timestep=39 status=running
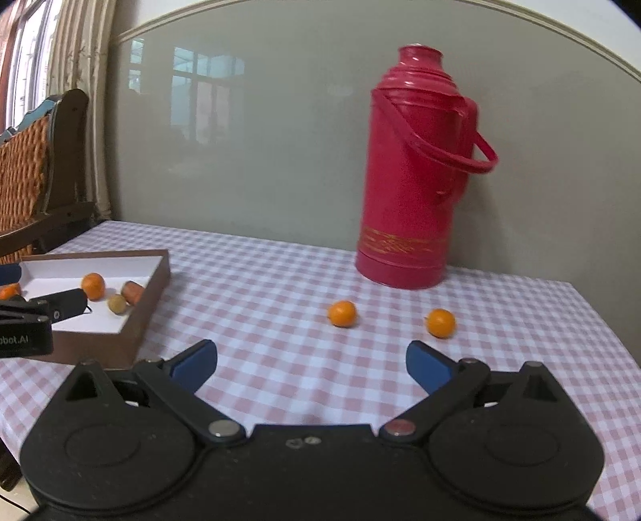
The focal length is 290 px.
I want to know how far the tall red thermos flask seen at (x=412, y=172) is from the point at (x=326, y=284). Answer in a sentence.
In the real scene, the tall red thermos flask seen at (x=412, y=172) and the point at (x=326, y=284) are separated by 0.201 m, point to point.
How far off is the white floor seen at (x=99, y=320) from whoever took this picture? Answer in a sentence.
The white floor seen at (x=99, y=320) sits 0.309 m from the camera.
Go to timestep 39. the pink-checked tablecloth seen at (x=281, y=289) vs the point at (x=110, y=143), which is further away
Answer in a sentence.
Depth comparison of the pink-checked tablecloth seen at (x=281, y=289) and the point at (x=110, y=143): the farther is the point at (x=110, y=143).
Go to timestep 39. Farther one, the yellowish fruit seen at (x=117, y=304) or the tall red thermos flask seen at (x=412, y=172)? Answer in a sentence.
For the yellowish fruit seen at (x=117, y=304) versus the tall red thermos flask seen at (x=412, y=172), the deeper object is the tall red thermos flask.
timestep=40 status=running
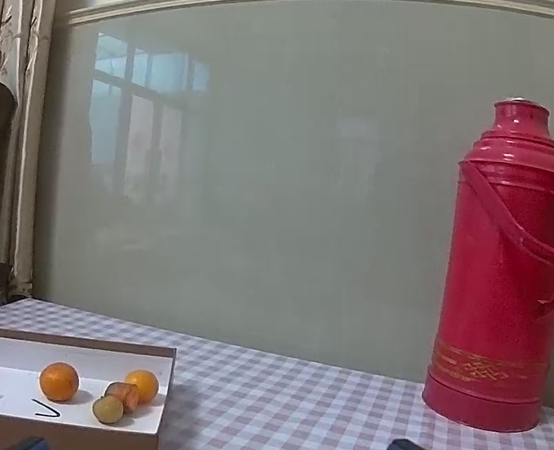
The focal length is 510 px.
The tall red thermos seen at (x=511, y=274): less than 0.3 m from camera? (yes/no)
no
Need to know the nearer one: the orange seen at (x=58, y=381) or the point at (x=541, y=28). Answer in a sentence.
In the depth comparison of the orange seen at (x=58, y=381) and the point at (x=541, y=28), the closer one is the orange seen at (x=58, y=381).
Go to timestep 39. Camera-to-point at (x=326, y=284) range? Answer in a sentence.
The point at (x=326, y=284) appears at a camera distance of 0.436 m.
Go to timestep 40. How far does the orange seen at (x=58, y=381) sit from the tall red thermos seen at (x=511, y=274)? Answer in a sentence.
From the tall red thermos seen at (x=511, y=274) to the orange seen at (x=58, y=381) it is 0.472 m.
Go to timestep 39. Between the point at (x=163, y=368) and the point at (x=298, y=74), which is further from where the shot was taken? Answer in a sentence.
From the camera's viewpoint, the farther of the point at (x=298, y=74) and the point at (x=163, y=368) is the point at (x=298, y=74).
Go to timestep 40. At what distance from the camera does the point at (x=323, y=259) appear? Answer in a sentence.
The point at (x=323, y=259) appears at a camera distance of 0.731 m.
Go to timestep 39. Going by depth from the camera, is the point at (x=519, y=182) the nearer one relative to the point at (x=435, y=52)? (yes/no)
no
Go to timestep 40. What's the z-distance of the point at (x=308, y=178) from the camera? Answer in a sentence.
The camera sees the point at (x=308, y=178) at a depth of 0.739 m.
